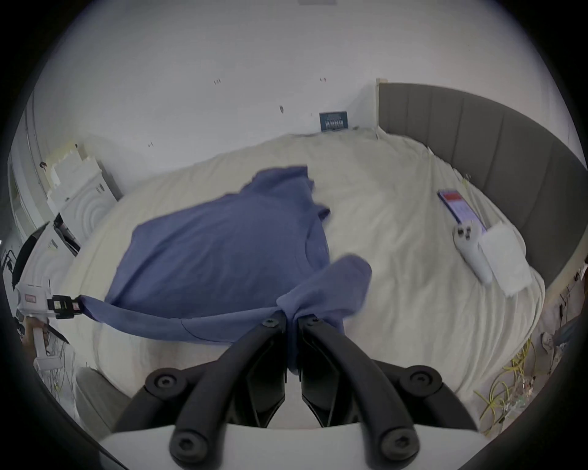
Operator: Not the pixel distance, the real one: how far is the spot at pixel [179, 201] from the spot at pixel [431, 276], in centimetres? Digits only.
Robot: 76.6
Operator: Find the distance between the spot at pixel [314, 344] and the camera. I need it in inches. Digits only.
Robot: 2.8
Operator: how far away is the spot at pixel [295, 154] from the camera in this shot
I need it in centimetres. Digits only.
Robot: 63.9
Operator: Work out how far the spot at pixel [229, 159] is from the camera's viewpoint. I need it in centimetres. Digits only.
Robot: 78.2
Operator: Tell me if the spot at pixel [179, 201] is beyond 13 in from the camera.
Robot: Yes.
